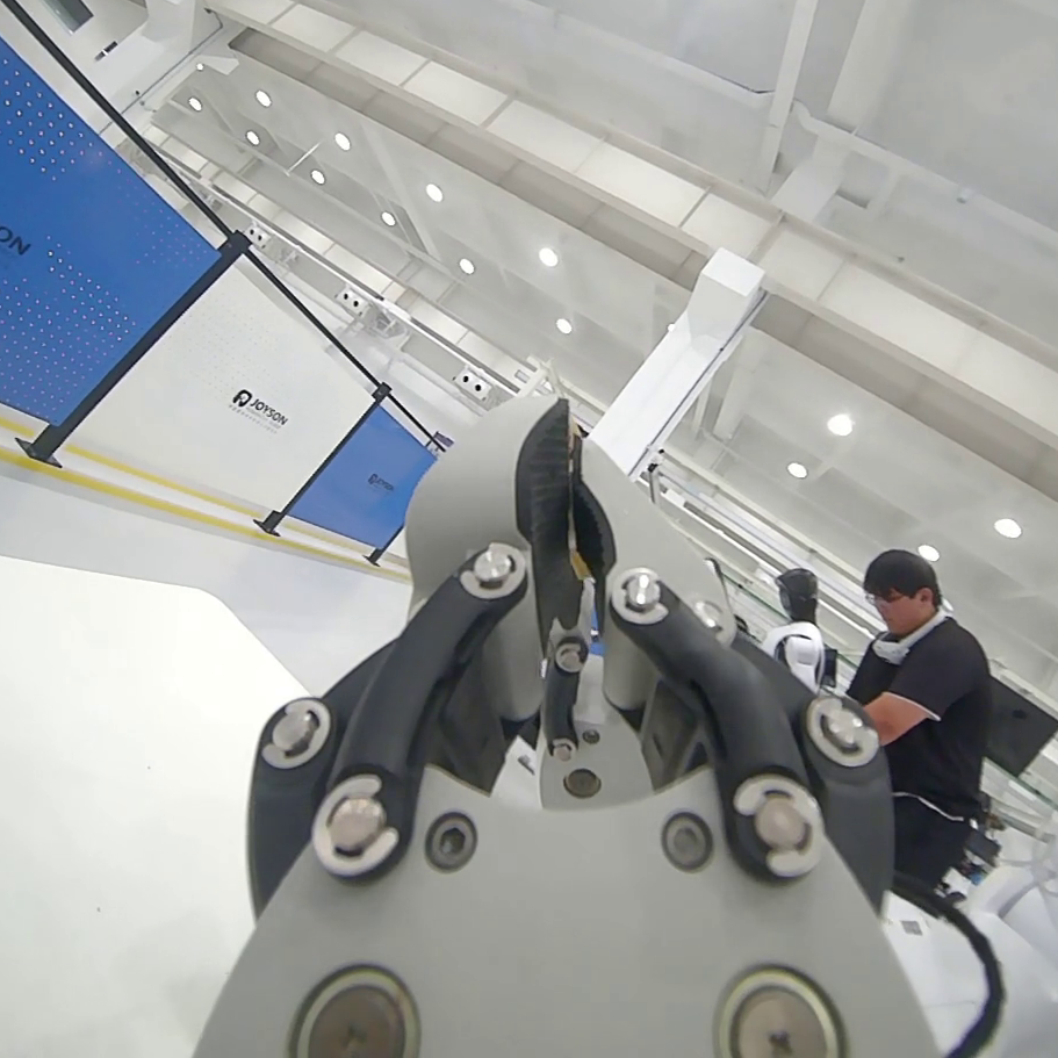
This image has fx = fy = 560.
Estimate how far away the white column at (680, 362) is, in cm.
691.6
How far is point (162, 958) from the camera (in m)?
0.254
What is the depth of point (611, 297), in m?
8.281
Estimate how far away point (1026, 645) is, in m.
7.841
